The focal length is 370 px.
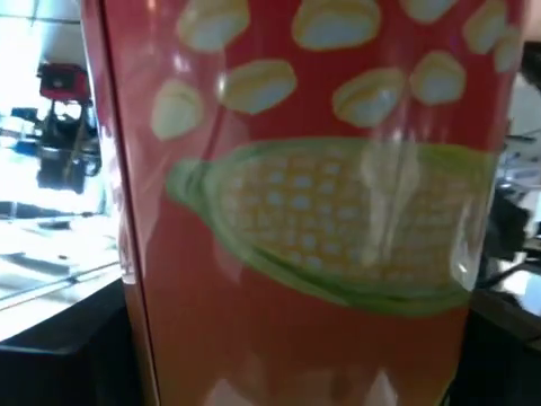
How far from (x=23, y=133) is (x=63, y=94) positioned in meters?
0.626

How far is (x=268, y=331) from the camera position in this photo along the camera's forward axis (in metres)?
0.063

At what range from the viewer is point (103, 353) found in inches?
2.44

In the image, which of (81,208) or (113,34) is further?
(81,208)

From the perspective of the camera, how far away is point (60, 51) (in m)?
3.272

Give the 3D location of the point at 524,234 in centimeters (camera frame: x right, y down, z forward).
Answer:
(25.6, 3.1, 38.2)

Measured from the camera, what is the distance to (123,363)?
2.73 inches

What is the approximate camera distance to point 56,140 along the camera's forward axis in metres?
3.934

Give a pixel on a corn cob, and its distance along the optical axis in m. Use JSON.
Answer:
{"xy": [308, 169], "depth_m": 0.058}

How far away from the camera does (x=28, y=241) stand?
3744 mm

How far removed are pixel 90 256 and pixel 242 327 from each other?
432.7 centimetres

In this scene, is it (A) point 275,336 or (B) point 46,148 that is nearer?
(A) point 275,336

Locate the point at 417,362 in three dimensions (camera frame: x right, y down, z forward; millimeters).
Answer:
(27, 30, 69)

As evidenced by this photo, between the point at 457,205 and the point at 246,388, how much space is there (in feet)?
0.162

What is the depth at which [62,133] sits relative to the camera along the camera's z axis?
394.2cm

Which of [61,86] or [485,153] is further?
[61,86]

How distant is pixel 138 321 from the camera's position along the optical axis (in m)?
0.067
